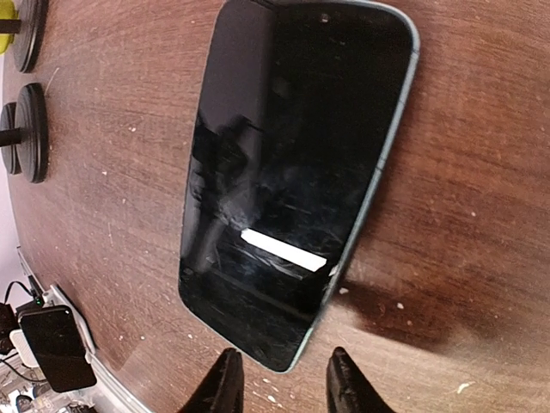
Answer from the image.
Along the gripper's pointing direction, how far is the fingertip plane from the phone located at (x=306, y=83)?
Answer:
2.7 centimeters
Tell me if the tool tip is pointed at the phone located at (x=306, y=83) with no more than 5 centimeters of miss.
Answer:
no
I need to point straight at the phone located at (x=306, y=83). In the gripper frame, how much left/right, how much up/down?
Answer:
0.6 centimeters to the right, then 8.7 centimeters up
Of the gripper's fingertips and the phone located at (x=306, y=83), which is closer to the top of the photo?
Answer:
the phone located at (x=306, y=83)
